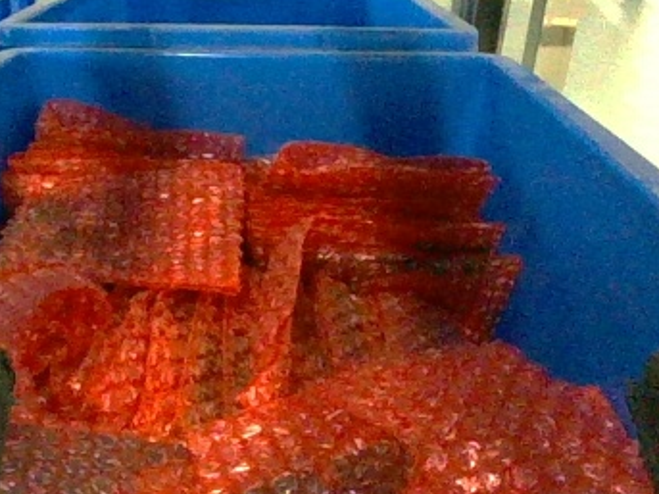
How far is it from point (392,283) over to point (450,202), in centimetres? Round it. Close to 7 cm.
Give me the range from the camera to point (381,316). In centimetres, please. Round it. The depth is 42 cm.
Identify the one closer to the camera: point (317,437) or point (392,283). Point (317,437) sits closer.
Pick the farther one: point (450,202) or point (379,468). That would be point (450,202).
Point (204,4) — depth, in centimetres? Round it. It's 94 cm away.
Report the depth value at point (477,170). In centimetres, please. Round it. It's about 47 cm away.
